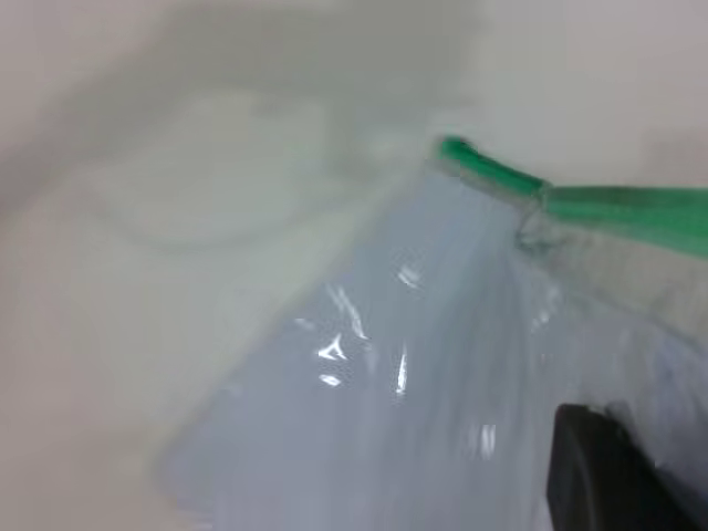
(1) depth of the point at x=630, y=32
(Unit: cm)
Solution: 35.3 centimetres
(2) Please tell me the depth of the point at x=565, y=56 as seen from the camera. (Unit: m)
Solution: 0.360 metres
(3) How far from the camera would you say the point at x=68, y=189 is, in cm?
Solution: 44.3 centimetres
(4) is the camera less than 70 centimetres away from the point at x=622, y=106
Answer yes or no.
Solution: yes
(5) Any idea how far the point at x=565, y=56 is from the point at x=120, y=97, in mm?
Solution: 286 millimetres
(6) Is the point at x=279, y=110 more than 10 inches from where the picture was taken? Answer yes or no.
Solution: yes
